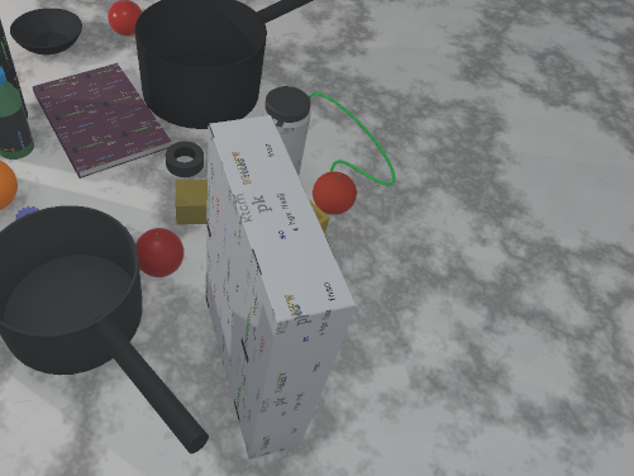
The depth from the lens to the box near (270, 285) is 41 centimetres.
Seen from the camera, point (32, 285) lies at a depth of 68 centimetres.
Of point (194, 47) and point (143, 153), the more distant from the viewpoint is point (194, 47).
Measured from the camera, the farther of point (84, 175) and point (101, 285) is point (84, 175).
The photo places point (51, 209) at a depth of 65 centimetres.
